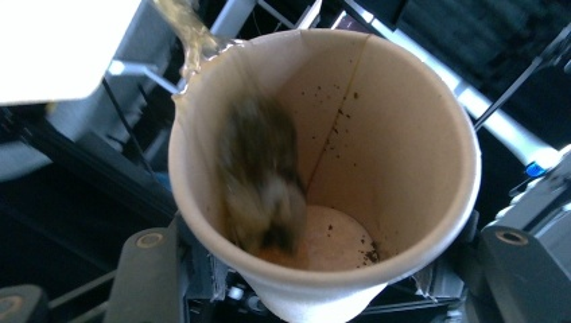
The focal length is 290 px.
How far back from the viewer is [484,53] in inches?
80.27

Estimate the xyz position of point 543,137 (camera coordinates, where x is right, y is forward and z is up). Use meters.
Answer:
(2.073, 2.330, 0.187)

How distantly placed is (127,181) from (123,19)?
1096 mm

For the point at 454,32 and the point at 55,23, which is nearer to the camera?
the point at 55,23

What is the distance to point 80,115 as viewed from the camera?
155.7cm

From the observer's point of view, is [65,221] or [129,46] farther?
[129,46]

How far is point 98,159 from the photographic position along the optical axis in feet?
4.217

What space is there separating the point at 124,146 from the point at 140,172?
2.461 ft

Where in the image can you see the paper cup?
(323,167)

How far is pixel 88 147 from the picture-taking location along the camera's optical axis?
4.247ft

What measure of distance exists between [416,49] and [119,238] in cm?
211.6

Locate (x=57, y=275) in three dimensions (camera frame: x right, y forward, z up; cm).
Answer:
(-76.6, 97.7, -38.4)

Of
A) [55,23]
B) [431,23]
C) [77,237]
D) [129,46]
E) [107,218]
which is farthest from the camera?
[431,23]

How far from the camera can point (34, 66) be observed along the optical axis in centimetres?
29.2

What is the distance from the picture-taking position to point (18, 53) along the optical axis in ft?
0.881

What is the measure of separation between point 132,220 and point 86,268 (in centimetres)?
27.7

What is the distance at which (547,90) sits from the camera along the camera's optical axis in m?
2.147

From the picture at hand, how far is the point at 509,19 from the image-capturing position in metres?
1.902
